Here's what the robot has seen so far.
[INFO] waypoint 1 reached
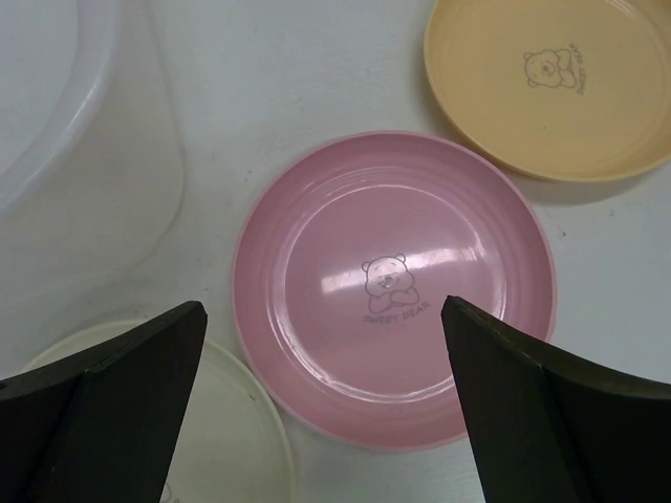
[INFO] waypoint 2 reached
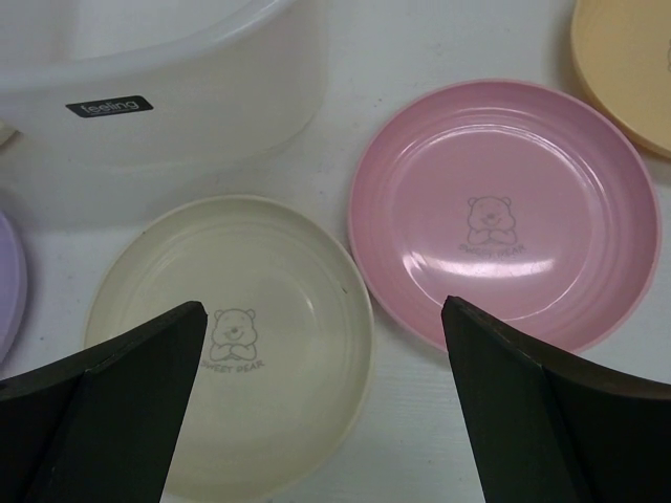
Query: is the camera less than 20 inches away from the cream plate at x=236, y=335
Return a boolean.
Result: True
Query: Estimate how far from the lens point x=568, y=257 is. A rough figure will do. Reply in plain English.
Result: Point x=568, y=257 sits about 11 inches away.
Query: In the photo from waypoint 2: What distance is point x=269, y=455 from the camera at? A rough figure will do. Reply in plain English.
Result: Approximately 11 inches.
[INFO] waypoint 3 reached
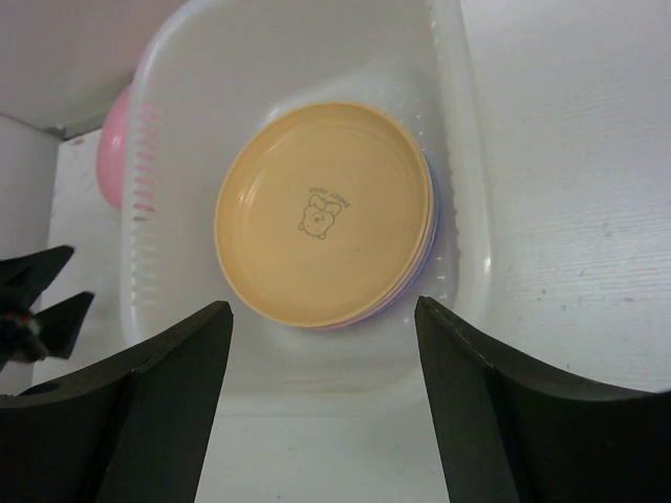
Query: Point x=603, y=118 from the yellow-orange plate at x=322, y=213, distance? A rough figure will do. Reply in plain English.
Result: Just about 10 inches.
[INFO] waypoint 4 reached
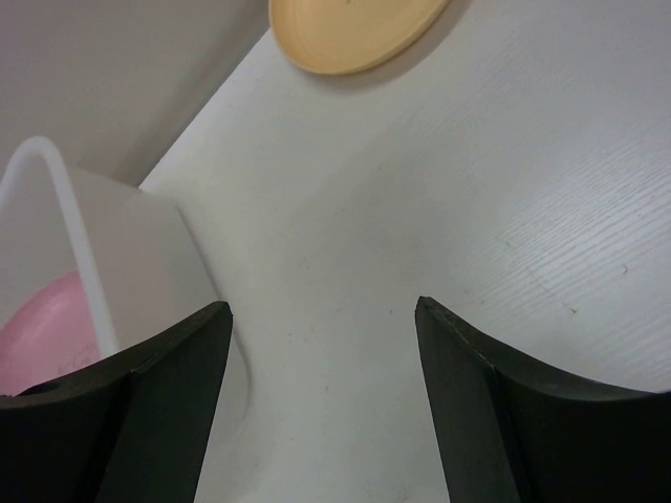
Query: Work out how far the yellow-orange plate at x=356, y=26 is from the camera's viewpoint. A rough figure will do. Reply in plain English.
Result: I'd say 14 inches.
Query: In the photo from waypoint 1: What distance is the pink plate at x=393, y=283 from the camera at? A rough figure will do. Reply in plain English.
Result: Estimated at 11 inches.
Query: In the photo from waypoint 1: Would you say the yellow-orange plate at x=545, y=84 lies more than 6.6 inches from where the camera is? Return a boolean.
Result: True
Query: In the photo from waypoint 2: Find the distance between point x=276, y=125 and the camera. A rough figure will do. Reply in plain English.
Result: Roughly 12 inches.
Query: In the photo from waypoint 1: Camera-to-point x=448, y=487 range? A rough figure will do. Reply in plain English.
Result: Somewhere near 10 inches.
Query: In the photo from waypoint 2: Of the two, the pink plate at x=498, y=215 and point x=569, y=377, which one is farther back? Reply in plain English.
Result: The pink plate at x=498, y=215 is farther.
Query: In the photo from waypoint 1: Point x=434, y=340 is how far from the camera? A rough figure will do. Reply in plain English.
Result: 11 inches from the camera.
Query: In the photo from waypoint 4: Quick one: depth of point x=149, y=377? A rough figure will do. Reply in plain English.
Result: Close to 3 inches.
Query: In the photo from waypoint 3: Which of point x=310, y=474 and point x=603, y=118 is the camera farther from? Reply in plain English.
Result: Point x=310, y=474, it's more distant.
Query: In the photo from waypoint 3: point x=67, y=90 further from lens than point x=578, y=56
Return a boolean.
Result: True
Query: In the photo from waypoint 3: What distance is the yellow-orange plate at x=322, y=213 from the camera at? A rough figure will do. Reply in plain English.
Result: 15 inches, roughly.
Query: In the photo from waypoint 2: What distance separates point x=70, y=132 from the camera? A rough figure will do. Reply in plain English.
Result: Approximately 10 inches.
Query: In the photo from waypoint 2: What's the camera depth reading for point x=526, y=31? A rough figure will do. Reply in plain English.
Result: It's about 13 inches away.
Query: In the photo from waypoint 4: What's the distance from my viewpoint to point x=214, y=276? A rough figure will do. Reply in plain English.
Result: Point x=214, y=276 sits about 17 inches away.
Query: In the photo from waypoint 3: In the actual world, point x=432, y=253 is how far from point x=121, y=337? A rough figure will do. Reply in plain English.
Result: My estimate is 17 inches.
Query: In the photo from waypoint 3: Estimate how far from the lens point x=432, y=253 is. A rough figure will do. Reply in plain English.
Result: It's 15 inches away.
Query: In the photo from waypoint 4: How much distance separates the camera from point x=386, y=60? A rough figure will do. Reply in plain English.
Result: Close to 14 inches.
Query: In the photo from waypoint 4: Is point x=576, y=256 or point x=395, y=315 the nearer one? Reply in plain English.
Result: point x=576, y=256
